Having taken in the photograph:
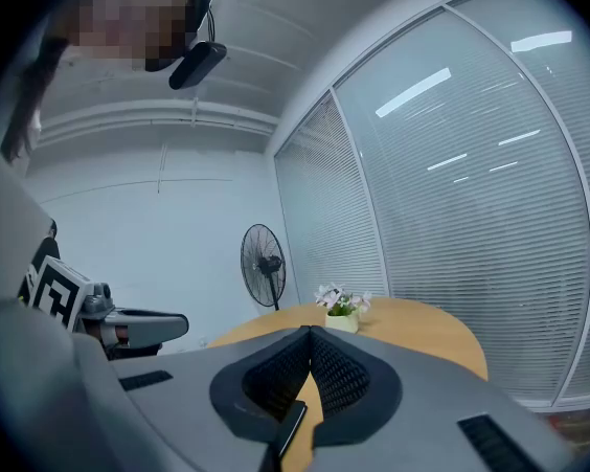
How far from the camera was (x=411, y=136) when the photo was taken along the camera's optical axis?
2.119 feet

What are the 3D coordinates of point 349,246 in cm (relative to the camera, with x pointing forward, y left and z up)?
(106.7, -38.6, -7.2)

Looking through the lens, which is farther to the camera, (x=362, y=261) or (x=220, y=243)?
(x=220, y=243)

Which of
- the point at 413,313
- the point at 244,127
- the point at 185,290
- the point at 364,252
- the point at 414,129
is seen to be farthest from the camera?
the point at 244,127

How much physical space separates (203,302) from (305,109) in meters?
2.203

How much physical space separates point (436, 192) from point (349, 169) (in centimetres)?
58.6

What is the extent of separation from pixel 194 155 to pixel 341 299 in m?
2.253

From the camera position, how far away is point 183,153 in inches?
65.87

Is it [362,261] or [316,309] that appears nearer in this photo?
[316,309]

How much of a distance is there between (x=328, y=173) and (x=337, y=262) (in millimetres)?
704

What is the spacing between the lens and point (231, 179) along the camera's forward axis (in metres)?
1.886

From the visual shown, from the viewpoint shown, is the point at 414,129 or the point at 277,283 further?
the point at 277,283

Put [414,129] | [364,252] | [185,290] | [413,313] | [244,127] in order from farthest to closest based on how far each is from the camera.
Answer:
1. [244,127]
2. [185,290]
3. [364,252]
4. [414,129]
5. [413,313]

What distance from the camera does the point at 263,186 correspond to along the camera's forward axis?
204.5 centimetres

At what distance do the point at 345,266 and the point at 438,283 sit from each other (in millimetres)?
624

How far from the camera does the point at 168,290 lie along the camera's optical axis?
1.318 meters

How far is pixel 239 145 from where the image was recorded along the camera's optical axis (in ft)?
6.710

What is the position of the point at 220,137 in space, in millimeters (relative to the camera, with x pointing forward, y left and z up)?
(1947, 1050, 1369)

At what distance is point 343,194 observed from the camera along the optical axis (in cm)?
108.7

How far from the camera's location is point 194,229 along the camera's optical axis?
1.568 metres

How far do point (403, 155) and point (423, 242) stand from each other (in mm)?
481

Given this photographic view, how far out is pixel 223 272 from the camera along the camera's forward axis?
1601 mm

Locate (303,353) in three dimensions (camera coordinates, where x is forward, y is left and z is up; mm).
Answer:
(84, -4, -73)
